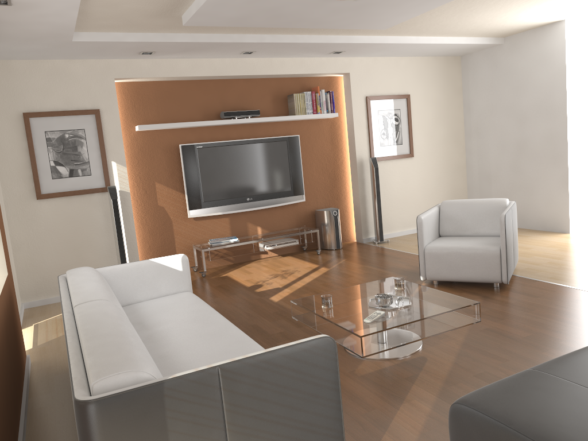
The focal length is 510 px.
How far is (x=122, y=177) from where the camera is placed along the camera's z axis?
221 inches

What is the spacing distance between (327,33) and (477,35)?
2.25 metres

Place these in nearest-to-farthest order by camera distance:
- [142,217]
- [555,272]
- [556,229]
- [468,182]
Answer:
[555,272]
[142,217]
[556,229]
[468,182]

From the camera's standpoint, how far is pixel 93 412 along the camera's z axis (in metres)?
1.55

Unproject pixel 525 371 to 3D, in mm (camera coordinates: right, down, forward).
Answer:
(979, 639, 2152)

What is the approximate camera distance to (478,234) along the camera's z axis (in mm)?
4923

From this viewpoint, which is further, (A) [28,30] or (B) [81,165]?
(B) [81,165]

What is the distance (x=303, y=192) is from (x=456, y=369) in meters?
4.09

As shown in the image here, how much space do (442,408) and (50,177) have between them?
4.49 m

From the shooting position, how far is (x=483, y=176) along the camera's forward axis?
7.53 meters

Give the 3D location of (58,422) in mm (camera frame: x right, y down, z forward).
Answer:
(-1292, 1110, 2791)

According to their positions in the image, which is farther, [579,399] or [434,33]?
[434,33]

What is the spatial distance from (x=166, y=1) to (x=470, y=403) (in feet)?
11.7

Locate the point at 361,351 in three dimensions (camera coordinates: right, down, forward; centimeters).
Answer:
(38, 73, 284)

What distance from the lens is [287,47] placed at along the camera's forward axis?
18.9ft

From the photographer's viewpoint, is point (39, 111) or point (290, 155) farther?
point (290, 155)

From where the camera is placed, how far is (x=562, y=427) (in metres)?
1.71

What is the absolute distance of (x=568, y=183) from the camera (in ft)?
20.7

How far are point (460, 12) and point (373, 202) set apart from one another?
2.61 m

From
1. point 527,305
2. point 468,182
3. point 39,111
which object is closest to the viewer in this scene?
point 527,305

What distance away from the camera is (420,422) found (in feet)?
8.06

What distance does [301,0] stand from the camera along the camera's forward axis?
399 centimetres

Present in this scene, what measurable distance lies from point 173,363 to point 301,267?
3.50m
